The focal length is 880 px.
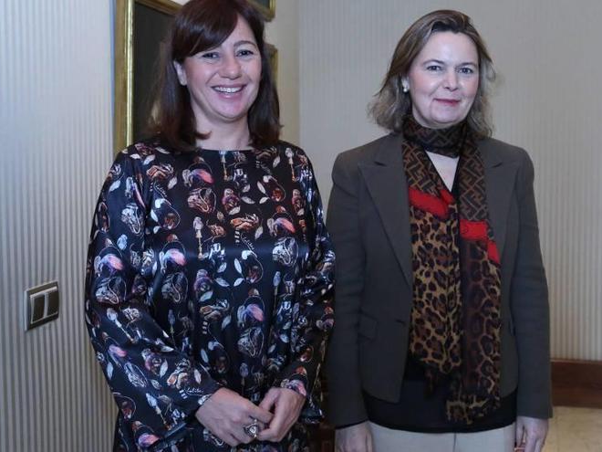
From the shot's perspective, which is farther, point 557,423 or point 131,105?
point 557,423

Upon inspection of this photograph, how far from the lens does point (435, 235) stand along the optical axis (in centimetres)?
194

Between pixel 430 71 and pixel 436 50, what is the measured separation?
5 cm

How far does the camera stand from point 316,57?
4.76 meters

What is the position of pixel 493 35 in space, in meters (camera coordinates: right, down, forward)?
(1.01, -1.00, 4.58)

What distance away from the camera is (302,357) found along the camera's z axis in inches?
69.8

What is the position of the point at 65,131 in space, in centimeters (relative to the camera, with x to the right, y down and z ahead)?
(-58, -24, 220)

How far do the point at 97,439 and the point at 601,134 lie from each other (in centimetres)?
322

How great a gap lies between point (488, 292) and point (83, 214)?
1.06 meters

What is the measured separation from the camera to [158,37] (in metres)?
2.75

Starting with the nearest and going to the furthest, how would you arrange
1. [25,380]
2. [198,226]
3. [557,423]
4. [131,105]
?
[198,226]
[25,380]
[131,105]
[557,423]

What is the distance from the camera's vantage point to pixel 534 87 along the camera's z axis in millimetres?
4573

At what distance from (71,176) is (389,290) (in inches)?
34.0

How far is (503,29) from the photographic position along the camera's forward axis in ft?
15.0

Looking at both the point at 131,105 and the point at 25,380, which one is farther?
the point at 131,105

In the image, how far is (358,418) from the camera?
6.46ft

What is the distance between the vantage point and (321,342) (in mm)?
1821

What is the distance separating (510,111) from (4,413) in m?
3.39

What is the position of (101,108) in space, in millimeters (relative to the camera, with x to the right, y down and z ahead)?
(-547, -323, 2430)

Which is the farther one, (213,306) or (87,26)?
(87,26)

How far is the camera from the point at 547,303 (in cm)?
205

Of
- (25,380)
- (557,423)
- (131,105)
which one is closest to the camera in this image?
(25,380)

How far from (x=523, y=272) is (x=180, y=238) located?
2.69ft
